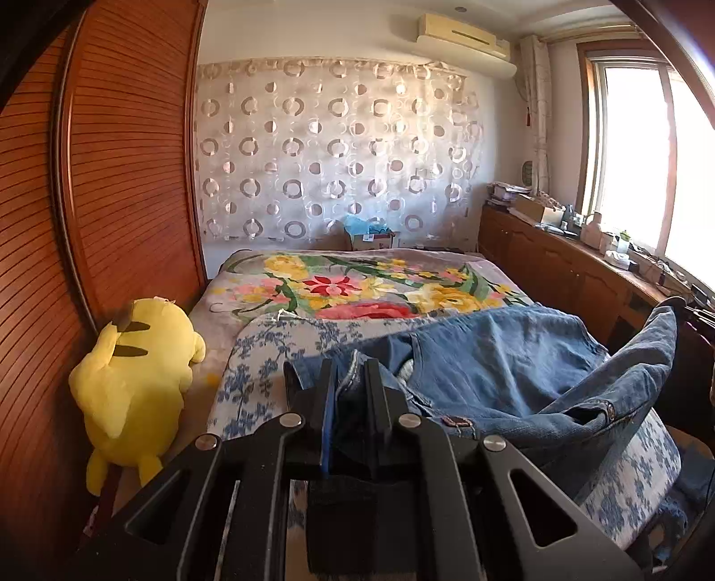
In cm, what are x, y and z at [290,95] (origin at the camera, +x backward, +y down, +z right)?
(-144.1, -136.1, -39.9)

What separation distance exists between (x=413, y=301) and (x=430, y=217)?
121.5cm

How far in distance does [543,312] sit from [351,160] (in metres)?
1.677

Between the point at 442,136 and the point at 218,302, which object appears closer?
the point at 218,302

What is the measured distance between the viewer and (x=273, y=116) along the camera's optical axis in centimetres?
149.8

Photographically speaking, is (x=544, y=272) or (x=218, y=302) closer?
(x=218, y=302)

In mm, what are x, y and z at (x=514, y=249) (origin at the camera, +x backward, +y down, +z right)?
(-1684, -357, 1158)

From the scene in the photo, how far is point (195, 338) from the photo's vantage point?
1.846ft

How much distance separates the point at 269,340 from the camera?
0.378 metres

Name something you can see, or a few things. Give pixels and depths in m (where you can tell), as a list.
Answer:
- slatted reddish-brown wooden wardrobe [111, 178]
- blue denim pants [500, 362]: 0.318 m
- yellow plush toy [133, 380]: 0.365 m

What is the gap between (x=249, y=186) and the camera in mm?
1712

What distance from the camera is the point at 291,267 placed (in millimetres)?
1184

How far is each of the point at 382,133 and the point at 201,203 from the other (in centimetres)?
137.4

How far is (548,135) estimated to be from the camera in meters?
1.409

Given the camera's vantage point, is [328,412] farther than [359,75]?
No

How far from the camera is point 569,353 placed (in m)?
0.328

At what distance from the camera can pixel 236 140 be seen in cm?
153.8

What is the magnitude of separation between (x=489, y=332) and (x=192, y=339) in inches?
23.11
